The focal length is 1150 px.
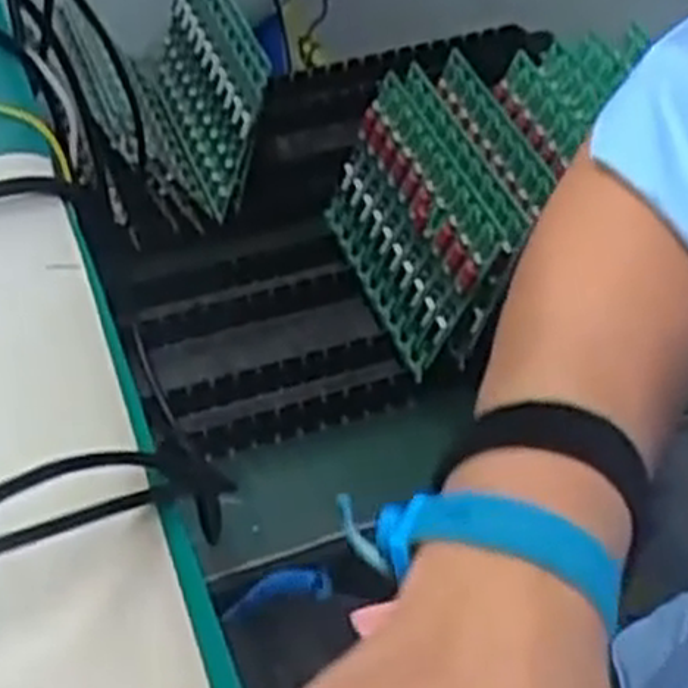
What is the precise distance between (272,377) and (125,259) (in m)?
0.13

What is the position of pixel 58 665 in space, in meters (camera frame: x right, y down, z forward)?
(-0.083, 0.093, 0.325)

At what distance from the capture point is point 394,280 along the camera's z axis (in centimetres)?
73.6

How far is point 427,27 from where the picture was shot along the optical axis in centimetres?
241.0

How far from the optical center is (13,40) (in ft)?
1.70

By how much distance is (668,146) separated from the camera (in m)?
0.40

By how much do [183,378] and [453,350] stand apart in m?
0.19

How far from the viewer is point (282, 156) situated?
33.82 inches

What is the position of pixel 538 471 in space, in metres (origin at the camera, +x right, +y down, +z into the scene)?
(0.057, 0.037, 0.339)

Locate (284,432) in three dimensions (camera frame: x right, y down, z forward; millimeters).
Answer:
(-38, 56, 717)

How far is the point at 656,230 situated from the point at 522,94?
14.87 inches

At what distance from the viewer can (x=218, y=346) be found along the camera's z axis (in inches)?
30.44

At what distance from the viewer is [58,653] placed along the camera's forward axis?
0.33 metres

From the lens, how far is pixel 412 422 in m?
0.73

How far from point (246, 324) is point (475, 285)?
175mm

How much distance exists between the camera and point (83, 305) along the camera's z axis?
424mm
